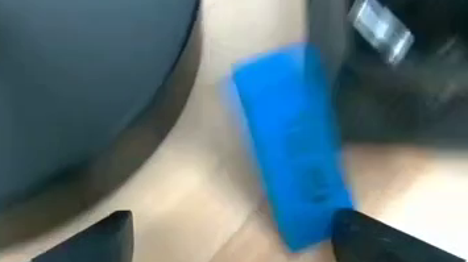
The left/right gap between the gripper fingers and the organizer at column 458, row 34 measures 6.2 centimetres to the right.
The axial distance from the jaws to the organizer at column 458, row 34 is 2.5 centimetres.
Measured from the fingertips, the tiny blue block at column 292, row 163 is 2.2 centimetres away.
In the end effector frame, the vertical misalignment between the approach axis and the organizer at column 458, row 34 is 4.7 centimetres up.
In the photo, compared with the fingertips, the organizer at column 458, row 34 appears higher.
